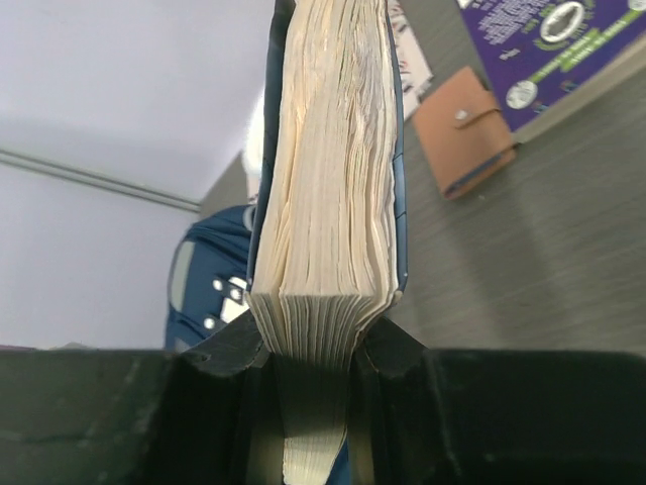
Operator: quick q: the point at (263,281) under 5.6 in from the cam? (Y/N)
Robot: Y.
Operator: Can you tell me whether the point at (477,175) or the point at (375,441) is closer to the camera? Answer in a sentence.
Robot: Between the point at (477,175) and the point at (375,441), the one that comes first in depth is the point at (375,441).
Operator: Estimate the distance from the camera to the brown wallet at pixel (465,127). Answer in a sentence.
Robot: The distance between the lens and the brown wallet at pixel (465,127) is 13.8 in.
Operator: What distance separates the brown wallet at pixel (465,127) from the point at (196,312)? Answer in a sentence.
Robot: In the real scene, the brown wallet at pixel (465,127) and the point at (196,312) are separated by 16.7 in, point to point.
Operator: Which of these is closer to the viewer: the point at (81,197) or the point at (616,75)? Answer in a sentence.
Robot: Of the point at (81,197) and the point at (616,75), the one in front from the camera's view is the point at (616,75).
